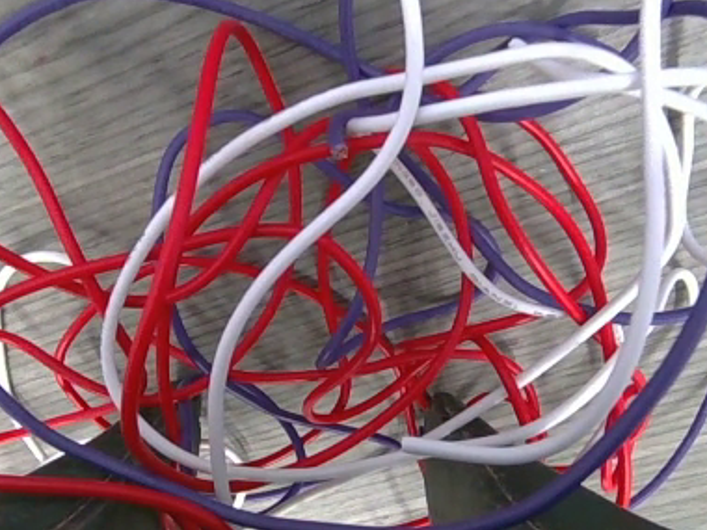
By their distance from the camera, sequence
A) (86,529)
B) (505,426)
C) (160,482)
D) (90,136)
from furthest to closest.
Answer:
(505,426), (90,136), (160,482), (86,529)

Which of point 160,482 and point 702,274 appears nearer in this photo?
point 160,482

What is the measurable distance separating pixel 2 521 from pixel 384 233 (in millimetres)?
76

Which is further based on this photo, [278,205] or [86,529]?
[278,205]

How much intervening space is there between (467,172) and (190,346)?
0.059m

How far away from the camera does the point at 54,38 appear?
0.355 ft

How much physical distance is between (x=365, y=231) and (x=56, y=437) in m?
0.061

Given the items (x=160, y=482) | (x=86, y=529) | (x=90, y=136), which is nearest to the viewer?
(x=86, y=529)

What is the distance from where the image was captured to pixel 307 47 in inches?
4.32

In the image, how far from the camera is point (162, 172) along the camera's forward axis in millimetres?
118

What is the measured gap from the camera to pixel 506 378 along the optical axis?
13.8cm

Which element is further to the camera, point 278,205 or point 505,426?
point 505,426

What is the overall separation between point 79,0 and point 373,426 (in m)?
0.085

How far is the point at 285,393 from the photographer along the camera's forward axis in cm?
14.7

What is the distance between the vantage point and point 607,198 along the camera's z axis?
0.126m

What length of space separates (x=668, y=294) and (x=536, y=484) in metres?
0.060

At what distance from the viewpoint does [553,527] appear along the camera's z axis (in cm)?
7.9

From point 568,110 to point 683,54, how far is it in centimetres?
1.8

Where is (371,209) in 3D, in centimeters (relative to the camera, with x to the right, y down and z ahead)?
(0.3, -0.9, 12.3)

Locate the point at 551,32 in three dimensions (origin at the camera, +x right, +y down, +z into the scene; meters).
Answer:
(0.028, -0.032, 0.105)

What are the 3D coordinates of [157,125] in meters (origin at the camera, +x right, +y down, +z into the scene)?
(-0.031, -0.022, 0.116)

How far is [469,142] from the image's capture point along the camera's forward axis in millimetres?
110

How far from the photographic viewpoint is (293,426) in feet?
0.484
